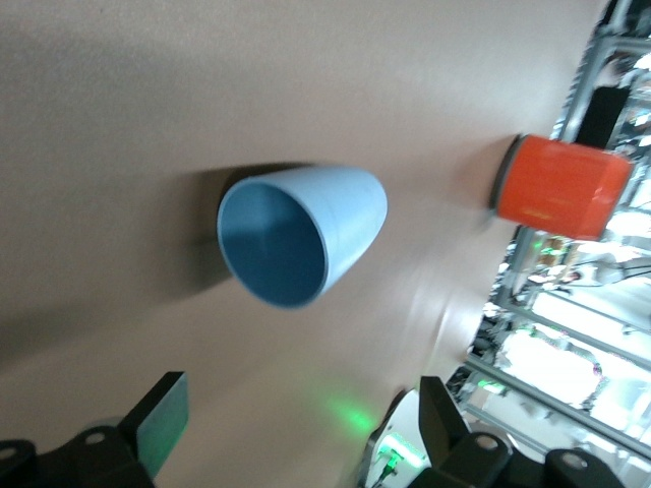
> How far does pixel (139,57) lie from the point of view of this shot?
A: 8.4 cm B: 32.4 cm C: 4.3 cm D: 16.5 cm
D
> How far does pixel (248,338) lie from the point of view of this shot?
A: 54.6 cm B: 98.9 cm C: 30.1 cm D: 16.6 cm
C
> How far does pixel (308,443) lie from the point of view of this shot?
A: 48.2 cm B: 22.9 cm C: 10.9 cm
A
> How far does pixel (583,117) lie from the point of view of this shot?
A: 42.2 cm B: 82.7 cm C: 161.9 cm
C
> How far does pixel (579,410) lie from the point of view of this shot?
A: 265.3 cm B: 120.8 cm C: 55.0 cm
B
